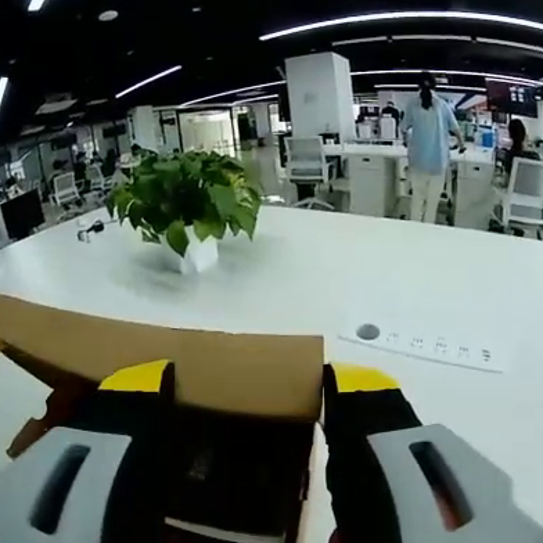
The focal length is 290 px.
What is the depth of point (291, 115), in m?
5.267
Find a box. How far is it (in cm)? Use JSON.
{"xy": [248, 388], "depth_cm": 9.9}
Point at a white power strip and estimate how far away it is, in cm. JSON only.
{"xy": [448, 349], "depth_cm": 35.0}
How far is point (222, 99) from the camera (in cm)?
566.0
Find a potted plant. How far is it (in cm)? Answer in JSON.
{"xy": [189, 197], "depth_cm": 60.6}
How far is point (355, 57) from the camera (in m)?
4.789
